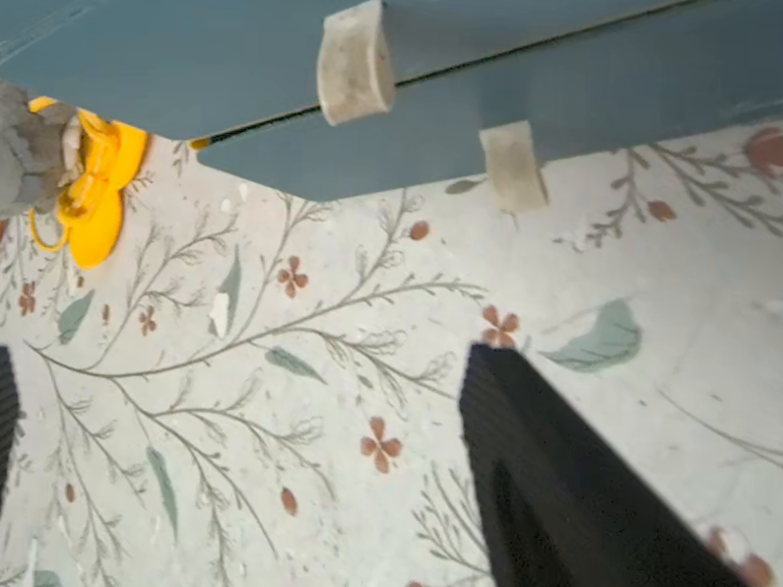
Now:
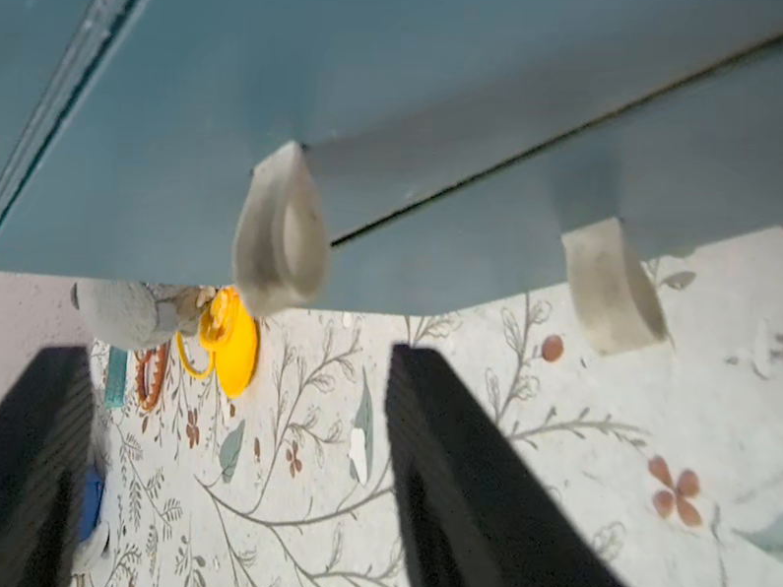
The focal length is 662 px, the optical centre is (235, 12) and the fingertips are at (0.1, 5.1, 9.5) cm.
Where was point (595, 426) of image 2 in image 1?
[445, 286]
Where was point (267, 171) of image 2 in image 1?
[347, 18]
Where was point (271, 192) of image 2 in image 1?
[356, 32]
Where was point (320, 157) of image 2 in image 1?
[389, 22]
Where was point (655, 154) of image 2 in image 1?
[557, 82]
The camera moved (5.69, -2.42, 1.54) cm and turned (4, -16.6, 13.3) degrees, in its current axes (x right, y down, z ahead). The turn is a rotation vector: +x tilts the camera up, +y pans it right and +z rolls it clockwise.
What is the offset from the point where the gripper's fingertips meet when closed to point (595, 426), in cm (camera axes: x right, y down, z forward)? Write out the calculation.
Same point in image 1: (445, 286)
Lens distortion: small
With the camera's turn undone = (445, 286) rotated by (-4, 16.6, -13.3) degrees = (776, 302)
Parallax in x = 776 − 595 = 181 px
Pixels from centre = 776 − 235 = 541 px
Depth = (focal length × move right − pixels from centre × move ahead) ÷ parallax = (662 × 5.69 − 541 × 1.54) ÷ 181 = (3766.78 − 833.14) ÷ 181 = 2933.64 ÷ 181 = 16.2 cm
Right of the camera ≈ 8.8 cm
Down from the camera ≈ 9.5 cm
From the fingertips = (right, down, depth) − fingertips = (8.8, 9.5, 16.2) − (0.1, 5.1, 9.5) = (8.7, 4.4, 6.7) cm
Between the fingers? no
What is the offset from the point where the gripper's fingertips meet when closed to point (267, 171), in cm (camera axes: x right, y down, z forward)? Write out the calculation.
Same point in image 1: (347, 18)
Lens distortion: small
With the camera's turn undone = (347, 18) rotated by (-4, 16.6, -13.3) degrees = (563, 15)
Parallax in x = 563 − 267 = 296 px
Pixels from centre = 563 − 235 = 328 px
Depth = (focal length × move right − pixels from centre × move ahead) ÷ parallax = (662 × 5.69 − 328 × 1.54) ÷ 296 = (3766.78 − 505.12) ÷ 296 = 3261.66 ÷ 296 = 11.0 cm
Right of the camera = (x − centre x) × depth ÷ focal length = (267 − 235) × 11.0 ÷ 662 = 0.5 cm
Down from the camera = (y − centre y) × depth ÷ focal length = (171 − 12) × 11.0 ÷ 662 = 2.6 cm
From the fingertips = (right, down, depth) − fingertips = (0.5, 2.6, 11.0) − (0.1, 5.1, 9.5) = (0.4, -2.5, 1.5) cm
Between the fingers? no
